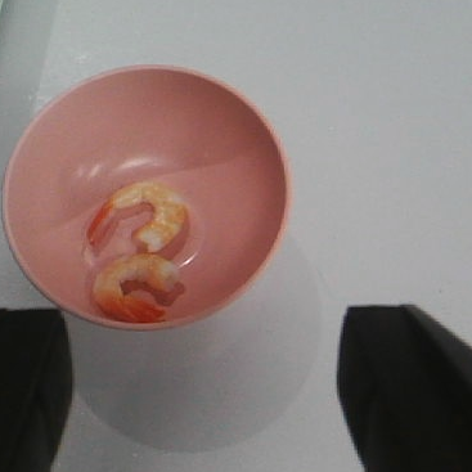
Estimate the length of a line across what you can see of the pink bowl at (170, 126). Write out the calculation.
True span ≈ 13.3 cm
Edges: (3, 197), (288, 197)
Span in the image = 288 - 3 = 285 px
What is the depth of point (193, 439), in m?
0.306
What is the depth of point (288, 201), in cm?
29.2
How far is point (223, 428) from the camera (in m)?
0.308
